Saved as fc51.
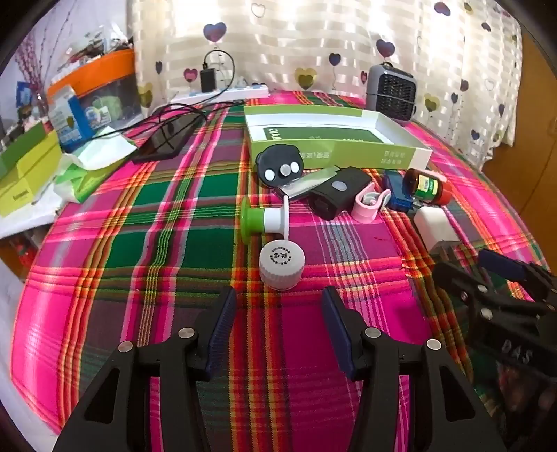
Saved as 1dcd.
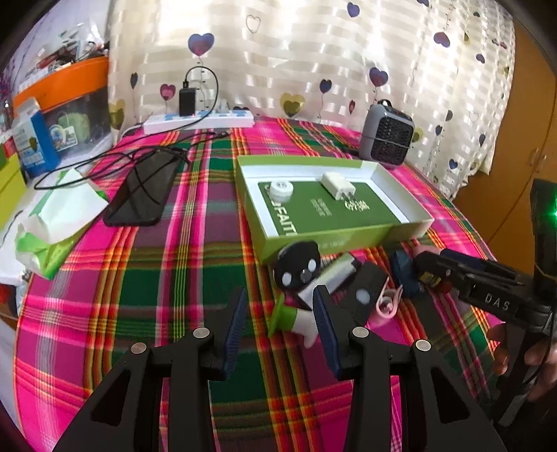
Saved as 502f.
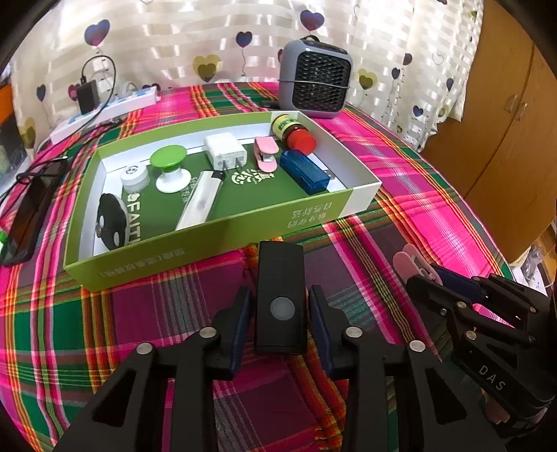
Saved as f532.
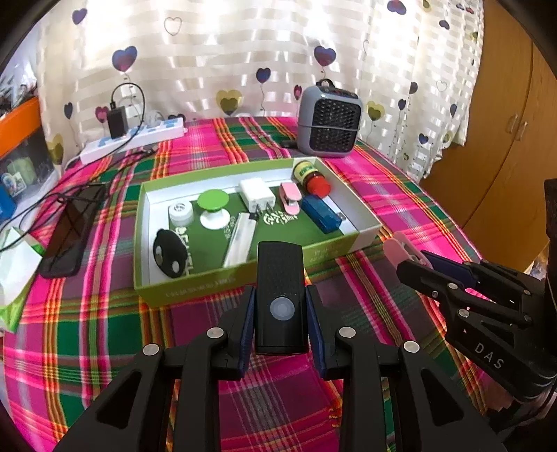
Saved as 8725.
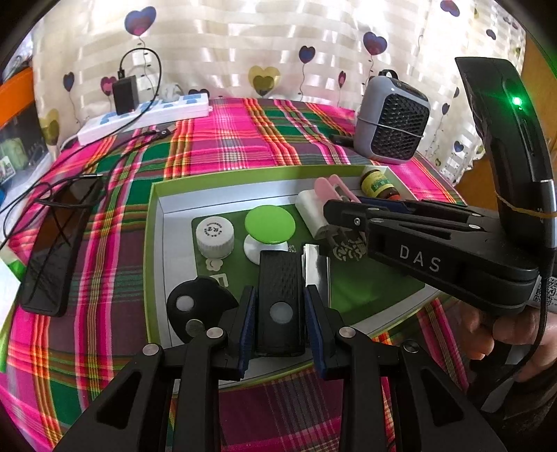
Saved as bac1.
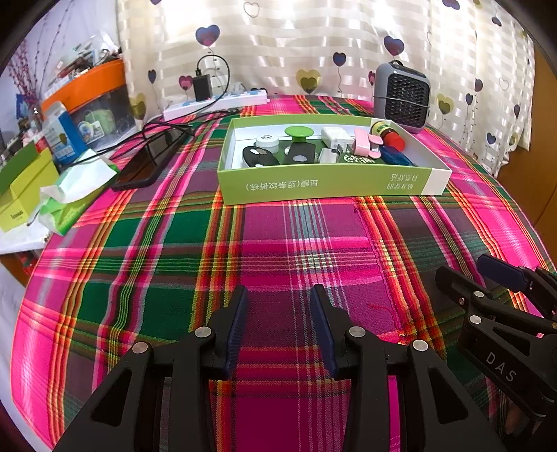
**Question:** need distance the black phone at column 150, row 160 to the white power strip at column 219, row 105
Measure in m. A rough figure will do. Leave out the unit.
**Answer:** 0.26

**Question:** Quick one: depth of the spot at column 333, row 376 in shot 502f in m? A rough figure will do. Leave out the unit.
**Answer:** 0.06

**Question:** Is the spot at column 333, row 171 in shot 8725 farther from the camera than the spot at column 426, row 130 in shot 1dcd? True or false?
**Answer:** False.

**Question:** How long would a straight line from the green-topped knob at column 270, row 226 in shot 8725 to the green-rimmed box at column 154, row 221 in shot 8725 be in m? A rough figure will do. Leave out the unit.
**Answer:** 0.08

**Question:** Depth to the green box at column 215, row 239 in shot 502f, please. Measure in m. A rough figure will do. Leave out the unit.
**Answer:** 0.12

